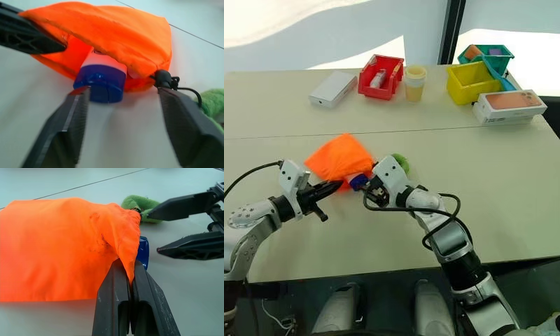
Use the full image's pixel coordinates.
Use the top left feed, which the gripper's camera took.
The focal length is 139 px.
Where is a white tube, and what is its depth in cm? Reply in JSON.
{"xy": [100, 81], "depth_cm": 11.9}
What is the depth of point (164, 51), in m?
0.133
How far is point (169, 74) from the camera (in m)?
0.123
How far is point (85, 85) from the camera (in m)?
0.123
